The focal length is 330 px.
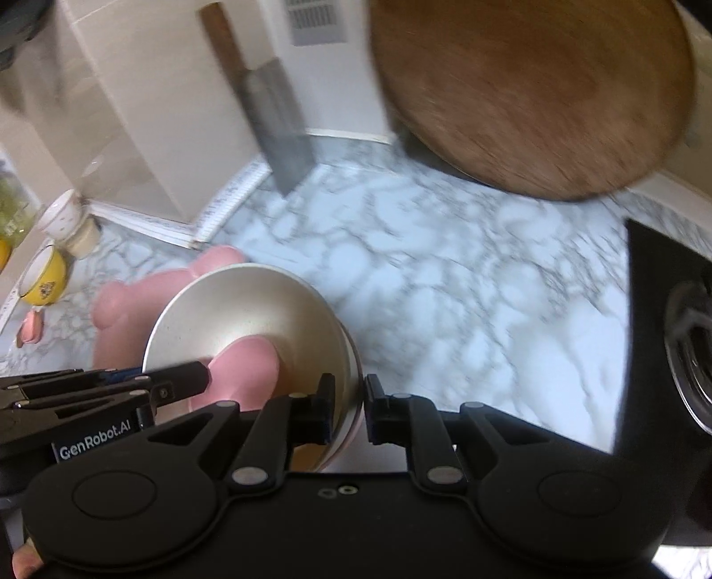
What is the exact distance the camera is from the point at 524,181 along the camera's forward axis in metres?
0.366

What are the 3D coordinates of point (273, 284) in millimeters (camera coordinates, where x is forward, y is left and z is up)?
(155, 36, 8)

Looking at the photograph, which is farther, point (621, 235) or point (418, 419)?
point (621, 235)

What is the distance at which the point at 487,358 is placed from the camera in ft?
0.939

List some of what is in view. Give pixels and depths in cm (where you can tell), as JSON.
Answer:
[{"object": "yellow cup", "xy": [45, 276]}, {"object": "white bowl", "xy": [66, 218]}, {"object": "cream bowl", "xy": [240, 311], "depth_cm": 16.5}, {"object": "cleaver", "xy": [276, 129], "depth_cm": 39.8}]

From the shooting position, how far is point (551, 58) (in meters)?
0.213

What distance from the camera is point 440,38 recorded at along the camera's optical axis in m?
0.248

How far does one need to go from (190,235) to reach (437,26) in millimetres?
368

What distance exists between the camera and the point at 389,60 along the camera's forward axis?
0.965ft

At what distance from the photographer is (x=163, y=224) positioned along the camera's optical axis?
0.395 m

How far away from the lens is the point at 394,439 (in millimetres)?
98

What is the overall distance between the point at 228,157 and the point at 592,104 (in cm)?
43.1

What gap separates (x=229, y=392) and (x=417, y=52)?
0.357 m

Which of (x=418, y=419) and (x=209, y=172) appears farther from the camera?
(x=209, y=172)

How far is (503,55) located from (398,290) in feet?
0.915

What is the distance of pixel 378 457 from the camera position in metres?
0.256

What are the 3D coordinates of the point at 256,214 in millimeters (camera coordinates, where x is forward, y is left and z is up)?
(434, 128, 122)

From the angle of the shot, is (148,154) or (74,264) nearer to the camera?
(148,154)
